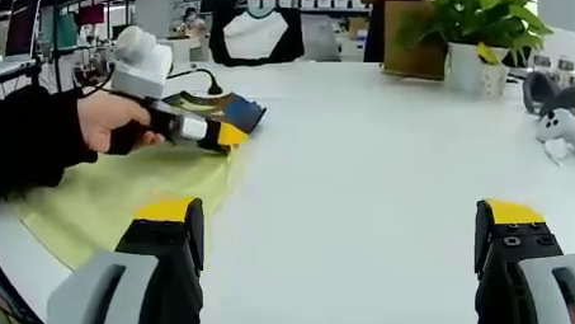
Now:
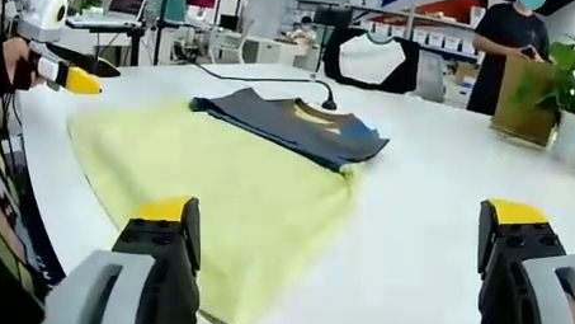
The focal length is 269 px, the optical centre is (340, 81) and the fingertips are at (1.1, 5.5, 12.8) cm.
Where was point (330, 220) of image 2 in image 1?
[217, 196]
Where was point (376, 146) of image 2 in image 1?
[255, 117]
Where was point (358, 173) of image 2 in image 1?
[243, 146]
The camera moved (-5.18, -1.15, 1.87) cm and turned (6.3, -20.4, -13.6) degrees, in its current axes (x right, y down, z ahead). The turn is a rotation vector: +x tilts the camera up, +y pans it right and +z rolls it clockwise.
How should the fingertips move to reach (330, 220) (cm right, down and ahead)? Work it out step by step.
In image 1: (217, 196)
Lens distortion: too large to triangulate
Depth: about 22.2 cm
Right of the camera: about -0.9 cm
Down from the camera: about 12.7 cm
Offset = (right, down, depth) - fingertips = (-0.9, 12.7, 22.2) - (1.1, 5.5, 12.8) = (-2.0, 7.2, 9.4) cm
Would the fingertips close on that exact spot? no
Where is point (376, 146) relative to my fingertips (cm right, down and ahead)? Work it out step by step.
In image 1: (255, 117)
Lens distortion: too large to triangulate
Depth: about 38.6 cm
Right of the camera: about 5.3 cm
Down from the camera: about 9.6 cm
Offset = (right, down, depth) - fingertips = (5.3, 9.6, 38.6) - (1.1, 5.5, 12.8) = (4.2, 4.1, 25.8) cm
Would the fingertips close on that exact spot? no
